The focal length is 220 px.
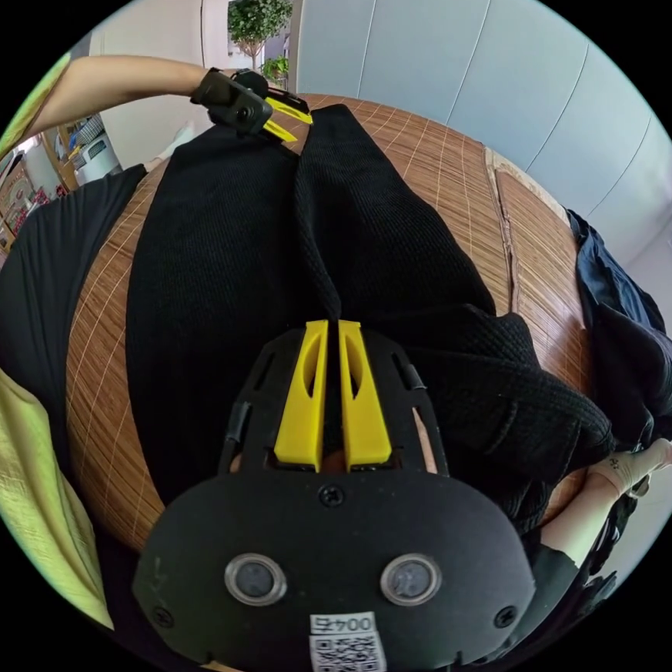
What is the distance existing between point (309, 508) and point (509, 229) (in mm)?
523

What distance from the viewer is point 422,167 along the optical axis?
0.361 metres

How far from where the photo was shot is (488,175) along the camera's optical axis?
40.7 centimetres

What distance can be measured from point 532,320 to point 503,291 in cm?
6.9

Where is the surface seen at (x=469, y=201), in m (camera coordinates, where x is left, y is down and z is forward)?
(-0.270, -0.270, 0.335)

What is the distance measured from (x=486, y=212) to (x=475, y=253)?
15.7cm

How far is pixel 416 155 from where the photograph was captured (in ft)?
1.257

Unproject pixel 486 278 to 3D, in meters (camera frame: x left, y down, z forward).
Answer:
(-0.219, -0.084, 0.264)

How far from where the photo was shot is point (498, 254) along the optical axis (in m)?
0.287

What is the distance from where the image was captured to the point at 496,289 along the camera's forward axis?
0.260m

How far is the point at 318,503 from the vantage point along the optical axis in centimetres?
4.5

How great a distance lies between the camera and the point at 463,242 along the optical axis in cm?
28.4

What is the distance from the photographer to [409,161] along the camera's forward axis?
365 millimetres

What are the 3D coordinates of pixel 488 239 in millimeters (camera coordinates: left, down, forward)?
(-264, -165, 297)

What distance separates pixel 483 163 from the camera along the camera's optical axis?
16.97 inches

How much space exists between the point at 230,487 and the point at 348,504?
3.2 centimetres
